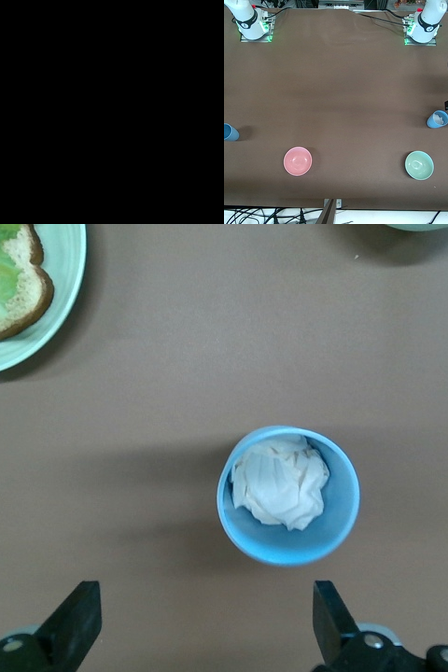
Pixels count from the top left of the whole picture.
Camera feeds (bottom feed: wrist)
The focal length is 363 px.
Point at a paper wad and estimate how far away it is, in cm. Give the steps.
Location: (280, 484)
Endpoints: (272, 524), (286, 435)
Size in pixels = sqrt((286 - 272)^2 + (524 - 435)^2) = 90 px
Actual size ≈ 6.4 cm
Depth = focal length * actual size / size in pixels = 363 * 6.4 / 90 = 25.8 cm
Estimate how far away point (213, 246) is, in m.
0.271
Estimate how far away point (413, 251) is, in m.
0.274
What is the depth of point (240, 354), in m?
0.285
